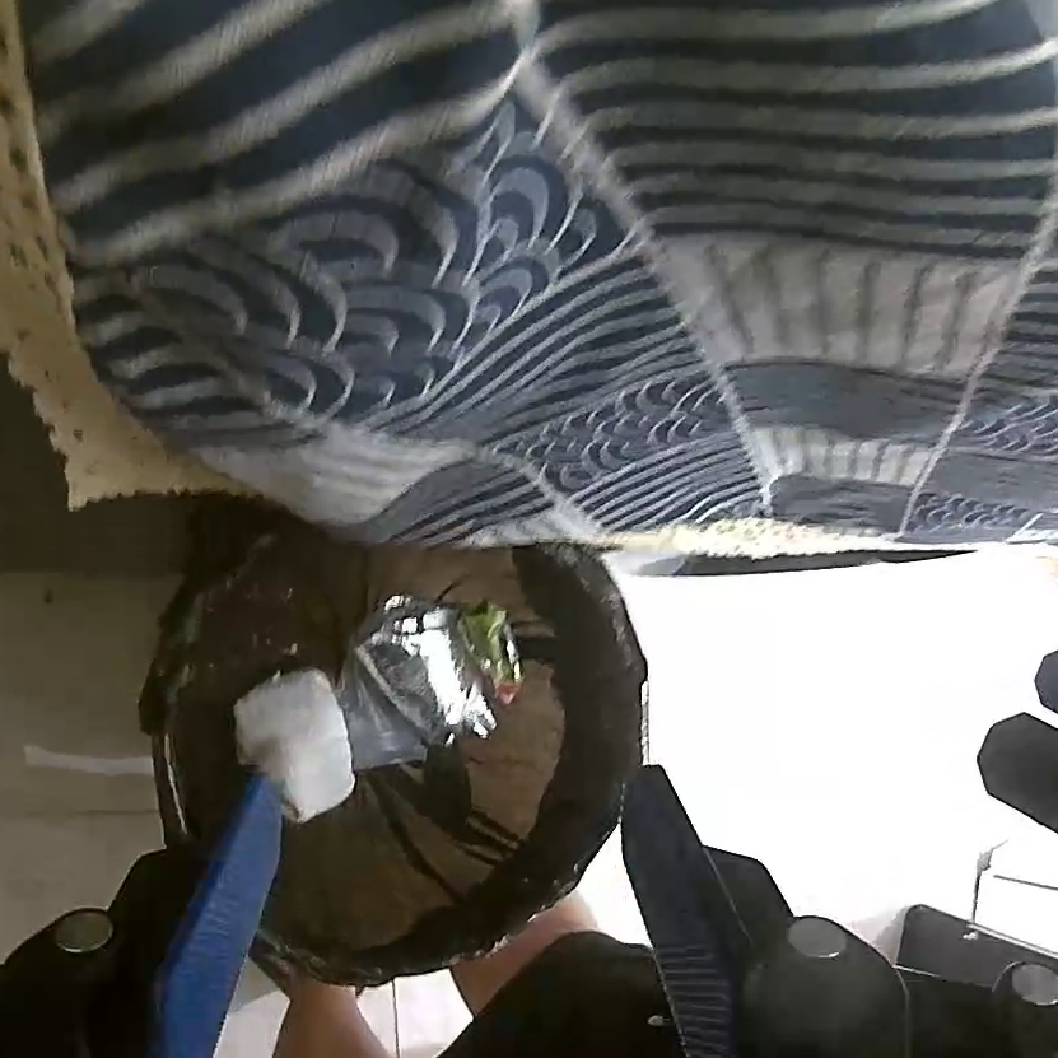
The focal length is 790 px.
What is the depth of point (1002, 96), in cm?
6.6
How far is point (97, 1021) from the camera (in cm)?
6.5
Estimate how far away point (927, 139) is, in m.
0.079
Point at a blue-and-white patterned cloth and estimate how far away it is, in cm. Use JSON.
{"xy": [540, 138], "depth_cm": 9.5}
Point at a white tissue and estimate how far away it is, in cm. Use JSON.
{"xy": [293, 725], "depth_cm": 40.5}
